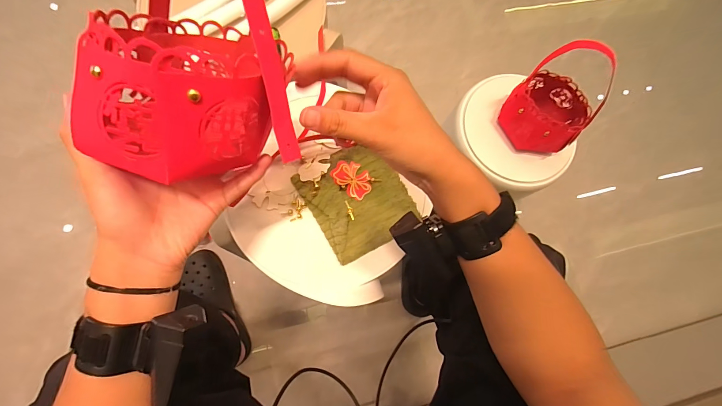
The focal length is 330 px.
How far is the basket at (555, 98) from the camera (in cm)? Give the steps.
Edges: (511, 146), (611, 48)
Physical size ~ 21.7 cm
Size in the image = sqrt((611 - 511)**2 + (146 - 48)**2) = 140 px
Distance from the camera = focal length * physical size / size in the image = 330 * 21.7 / 140 = 51.1 cm
